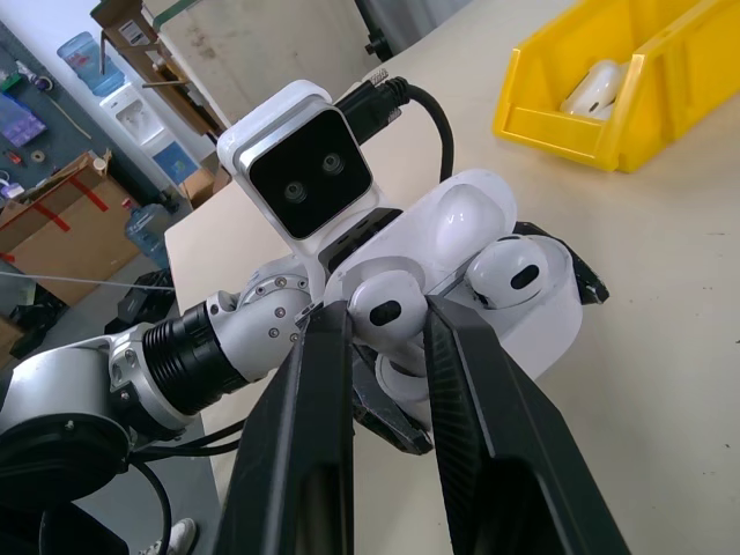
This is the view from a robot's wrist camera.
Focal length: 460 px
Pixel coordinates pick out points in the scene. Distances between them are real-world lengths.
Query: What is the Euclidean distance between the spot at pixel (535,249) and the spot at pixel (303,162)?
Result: The direct distance between the spot at pixel (535,249) and the spot at pixel (303,162) works out to 9 centimeters.
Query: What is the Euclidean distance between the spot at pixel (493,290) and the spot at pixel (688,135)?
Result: The direct distance between the spot at pixel (493,290) and the spot at pixel (688,135) works out to 26 centimeters.
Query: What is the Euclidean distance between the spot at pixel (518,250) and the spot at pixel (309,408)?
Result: The direct distance between the spot at pixel (518,250) and the spot at pixel (309,408) works out to 8 centimeters.
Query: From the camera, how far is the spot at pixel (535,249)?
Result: The camera sees the spot at pixel (535,249) at a depth of 12 centimeters.
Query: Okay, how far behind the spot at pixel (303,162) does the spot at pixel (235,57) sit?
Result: Along the optical axis, the spot at pixel (235,57) is offset behind the spot at pixel (303,162) by 96 centimeters.
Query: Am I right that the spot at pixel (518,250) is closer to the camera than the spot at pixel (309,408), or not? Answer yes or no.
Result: No.
